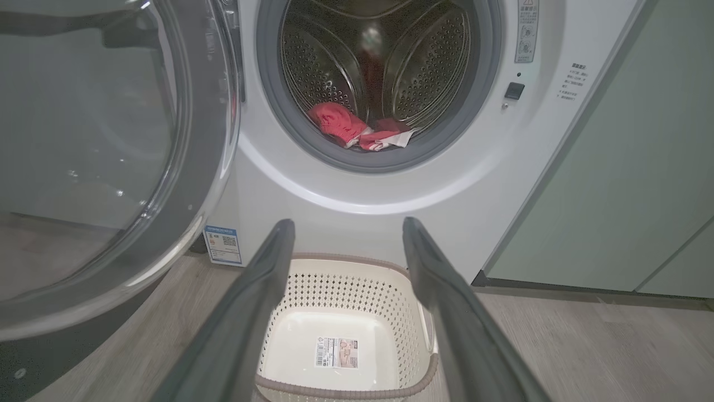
- the spot at (586, 225) camera depth (mm): 555
- true distance the spot at (368, 94) to the spot at (515, 252) (mm): 467
- which nearer the spot at (578, 85) or the spot at (624, 204): spot at (578, 85)
- the spot at (148, 311) to the spot at (368, 94) depth separation (mm): 97
- camera-to-spot at (82, 271) distance (mm): 225
- the spot at (515, 252) z distance from camera (mm): 609
